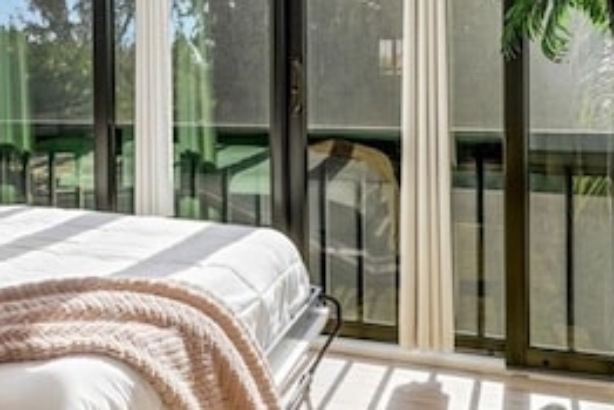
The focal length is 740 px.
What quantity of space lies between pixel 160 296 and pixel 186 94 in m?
1.85

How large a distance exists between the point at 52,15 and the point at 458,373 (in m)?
2.58

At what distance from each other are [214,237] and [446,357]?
1.30 metres

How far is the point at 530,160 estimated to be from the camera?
316 cm

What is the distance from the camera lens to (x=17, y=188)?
3877mm

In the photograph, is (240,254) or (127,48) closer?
(240,254)

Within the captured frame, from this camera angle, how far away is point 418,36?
9.93ft

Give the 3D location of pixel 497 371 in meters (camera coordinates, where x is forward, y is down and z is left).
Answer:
(3.25, 0.65, -0.75)

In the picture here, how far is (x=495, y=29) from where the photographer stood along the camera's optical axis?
312cm

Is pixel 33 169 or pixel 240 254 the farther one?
pixel 33 169

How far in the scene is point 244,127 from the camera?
3.46m

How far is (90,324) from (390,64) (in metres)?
2.06

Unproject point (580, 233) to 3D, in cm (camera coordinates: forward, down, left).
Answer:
(323, 9, -108)

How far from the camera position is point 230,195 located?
11.7 ft

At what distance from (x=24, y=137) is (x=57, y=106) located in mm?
285

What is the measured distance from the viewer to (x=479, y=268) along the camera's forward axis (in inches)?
132

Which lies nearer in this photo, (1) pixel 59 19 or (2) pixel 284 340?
(2) pixel 284 340

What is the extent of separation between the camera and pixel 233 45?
11.2 ft

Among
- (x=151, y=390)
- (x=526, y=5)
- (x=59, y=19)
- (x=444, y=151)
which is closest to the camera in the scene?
(x=151, y=390)

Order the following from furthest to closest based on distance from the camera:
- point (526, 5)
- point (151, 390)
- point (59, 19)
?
point (59, 19), point (526, 5), point (151, 390)

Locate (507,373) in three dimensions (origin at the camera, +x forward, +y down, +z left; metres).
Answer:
(3.24, 0.66, -0.78)

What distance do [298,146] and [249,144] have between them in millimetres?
258

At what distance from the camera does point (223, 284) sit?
6.86ft
